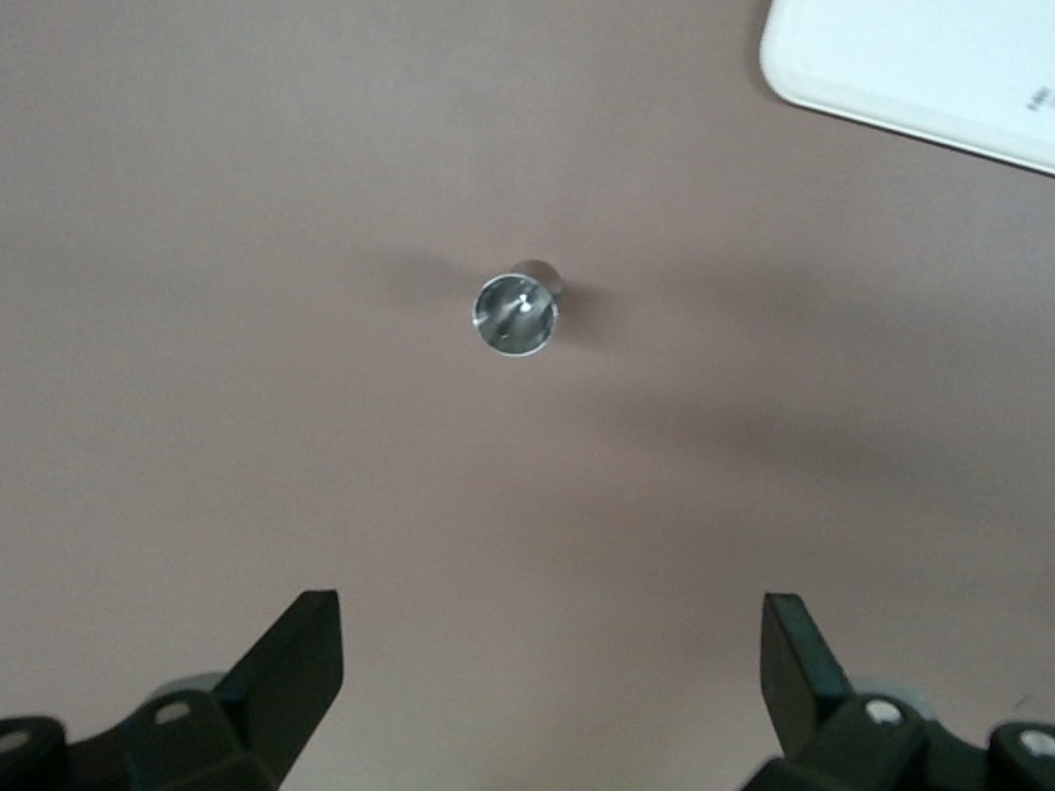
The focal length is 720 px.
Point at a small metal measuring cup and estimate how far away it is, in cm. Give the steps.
Position in the image: (515, 314)
Opposite edges: (474, 301), (558, 313)
Size in pixels = √((558 − 474)² + (313 − 301)²) = 85 px
Physical size ≈ 4.9 cm
Depth = focal length × physical size ÷ size in pixels = 720 × 4.9 ÷ 85 = 41.5 cm
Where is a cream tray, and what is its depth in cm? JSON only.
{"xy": [978, 34], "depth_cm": 47.2}
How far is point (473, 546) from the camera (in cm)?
57.2
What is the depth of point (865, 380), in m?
0.536
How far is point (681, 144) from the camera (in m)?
0.493
